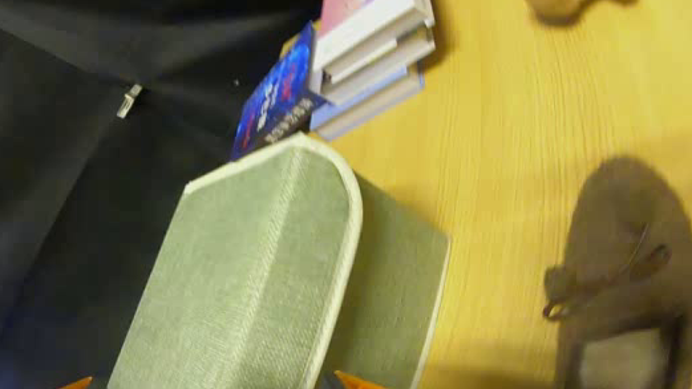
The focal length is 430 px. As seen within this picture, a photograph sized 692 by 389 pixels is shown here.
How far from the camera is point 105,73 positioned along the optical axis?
1.04m

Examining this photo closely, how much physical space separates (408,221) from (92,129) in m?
0.99

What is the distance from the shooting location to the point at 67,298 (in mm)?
838

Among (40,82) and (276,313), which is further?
(40,82)

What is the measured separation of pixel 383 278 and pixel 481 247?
3.91 inches

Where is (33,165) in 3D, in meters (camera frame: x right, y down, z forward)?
(-0.764, -0.092, 0.881)

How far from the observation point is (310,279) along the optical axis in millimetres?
246

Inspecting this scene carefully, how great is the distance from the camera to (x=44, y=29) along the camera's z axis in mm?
913

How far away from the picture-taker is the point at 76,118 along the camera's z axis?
0.97m

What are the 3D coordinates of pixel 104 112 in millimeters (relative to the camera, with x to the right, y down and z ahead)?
(-635, -265, 1022)

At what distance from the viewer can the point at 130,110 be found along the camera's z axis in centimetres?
105.8

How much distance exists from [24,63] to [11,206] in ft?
1.64

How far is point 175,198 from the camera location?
1.04 meters

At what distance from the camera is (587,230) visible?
0.27 meters

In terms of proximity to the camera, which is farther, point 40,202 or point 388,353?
point 40,202

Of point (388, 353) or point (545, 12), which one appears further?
point (545, 12)

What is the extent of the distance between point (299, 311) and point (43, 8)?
1.22 meters

